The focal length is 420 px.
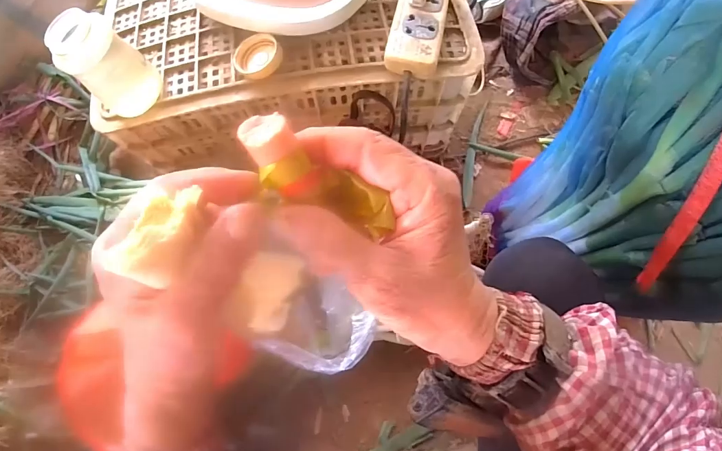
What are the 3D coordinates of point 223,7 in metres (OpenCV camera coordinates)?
(-0.162, -0.285, 0.470)

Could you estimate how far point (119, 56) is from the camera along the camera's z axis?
0.426 metres

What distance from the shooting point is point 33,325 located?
0.661 meters

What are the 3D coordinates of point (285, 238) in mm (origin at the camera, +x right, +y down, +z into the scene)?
(-31, 5, 170)

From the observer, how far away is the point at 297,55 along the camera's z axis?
0.490 metres

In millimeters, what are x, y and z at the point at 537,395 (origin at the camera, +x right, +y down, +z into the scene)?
(101, 89, 206)

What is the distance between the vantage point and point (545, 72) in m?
0.787

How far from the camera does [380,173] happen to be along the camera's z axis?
0.183m

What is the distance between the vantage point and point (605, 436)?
0.204 metres

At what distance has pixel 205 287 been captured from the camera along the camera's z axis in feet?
0.531

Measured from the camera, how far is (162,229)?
150mm

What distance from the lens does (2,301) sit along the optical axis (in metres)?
0.610
